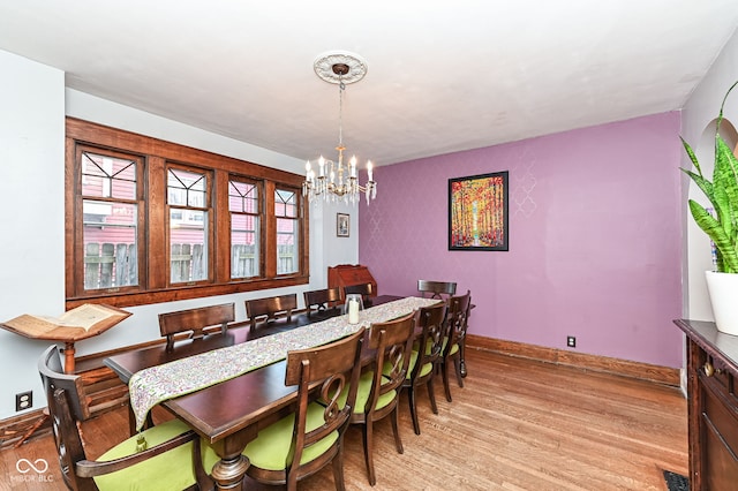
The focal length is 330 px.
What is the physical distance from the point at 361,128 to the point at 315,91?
0.91m

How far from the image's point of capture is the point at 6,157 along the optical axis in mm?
2191

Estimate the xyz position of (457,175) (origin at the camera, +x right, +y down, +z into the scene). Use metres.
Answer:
(1.19, -0.94, 4.42)

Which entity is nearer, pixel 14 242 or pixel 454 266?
pixel 14 242

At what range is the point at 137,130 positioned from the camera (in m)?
3.09

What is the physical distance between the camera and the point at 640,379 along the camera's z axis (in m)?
3.22

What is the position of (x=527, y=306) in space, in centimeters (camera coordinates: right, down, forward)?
(188, 72, 389)

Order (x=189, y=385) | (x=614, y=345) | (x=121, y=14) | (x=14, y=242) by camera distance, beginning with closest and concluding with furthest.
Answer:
(x=189, y=385) < (x=121, y=14) < (x=14, y=242) < (x=614, y=345)

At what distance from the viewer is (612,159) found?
134 inches

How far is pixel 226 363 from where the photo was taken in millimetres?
1658

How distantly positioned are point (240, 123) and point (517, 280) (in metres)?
3.58

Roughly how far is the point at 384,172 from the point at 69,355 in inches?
163

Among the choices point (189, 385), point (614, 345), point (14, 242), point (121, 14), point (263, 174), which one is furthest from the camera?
point (263, 174)

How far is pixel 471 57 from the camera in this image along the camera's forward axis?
2.19 metres

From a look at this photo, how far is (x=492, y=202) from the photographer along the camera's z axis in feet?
13.5

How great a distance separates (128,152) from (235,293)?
5.85ft

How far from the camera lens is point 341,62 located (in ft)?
7.32

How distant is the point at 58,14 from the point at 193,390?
7.12ft

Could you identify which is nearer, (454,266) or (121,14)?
(121,14)

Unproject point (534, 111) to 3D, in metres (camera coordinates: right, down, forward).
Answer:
(1.55, -1.26, 3.08)

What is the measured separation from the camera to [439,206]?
457 centimetres

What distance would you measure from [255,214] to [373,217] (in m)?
1.89

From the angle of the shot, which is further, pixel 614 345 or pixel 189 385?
pixel 614 345
